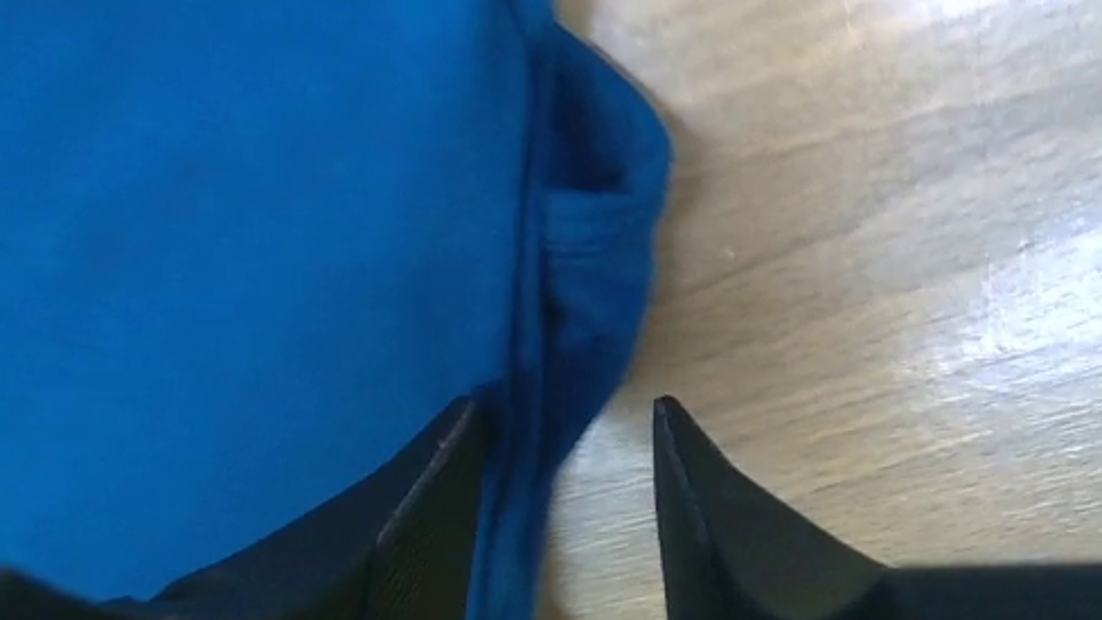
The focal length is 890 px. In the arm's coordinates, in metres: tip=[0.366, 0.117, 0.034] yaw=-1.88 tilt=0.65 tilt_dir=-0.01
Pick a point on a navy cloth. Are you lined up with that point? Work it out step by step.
Navy cloth: pixel (255, 167)
Spot straight below the gripper: (579, 394)
Offset right in the image ~ -0.059 m
Offset up in the image ~ 0.041 m
Image right, in the arm's axes = (cos(yaw), sin(yaw)) = (cos(-1.88), sin(-1.88)) = (-0.304, -0.953)
Image up, in the arm's axes = (-sin(yaw), cos(yaw)) = (0.953, -0.304)
Move = offset right * image right + offset up * image up = -0.059 * (-0.304, -0.953) + 0.041 * (0.953, -0.304) = (0.057, 0.044) m
Target = tip + move = (0.366, 0.117) + (0.057, 0.044) = (0.423, 0.161) m
Distance to move = sqrt(0.057**2 + 0.044**2) = 0.072 m
Lined up (within 0.02 m)? 0.072 >= 0.02, so no
